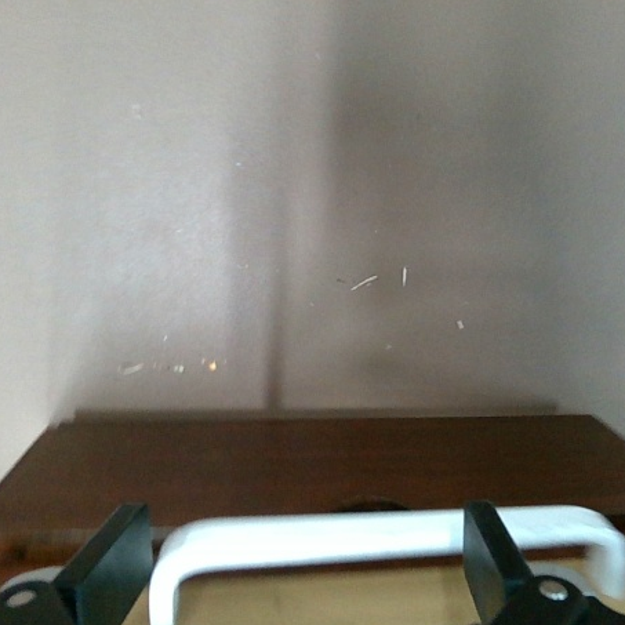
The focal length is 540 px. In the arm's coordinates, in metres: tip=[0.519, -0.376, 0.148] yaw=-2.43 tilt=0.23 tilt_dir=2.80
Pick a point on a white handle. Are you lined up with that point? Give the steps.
White handle: at (240, 542)
Where the gripper would land: (291, 343)
Error right in the picture ≈ -0.022 m
Error up in the picture ≈ -0.014 m
Picture right, in the arm's axes = (cos(yaw), sin(yaw)) = (cos(-2.43), sin(-2.43)) = (-0.757, -0.653)
Picture up, in the arm's axes = (-sin(yaw), cos(yaw)) = (0.653, -0.757)
Move = error right × picture right + error up × picture up = -0.022 × (-0.757, -0.653) + (-0.014) × (0.653, -0.757) = (0.008, 0.025) m
New position = tip + move = (0.519, -0.376) + (0.008, 0.025) = (0.527, -0.351) m
Distance to move = √(0.008² + 0.025²) = 0.026 m
Lined up (within 0.02 m)? 0.026 ≥ 0.02, so no
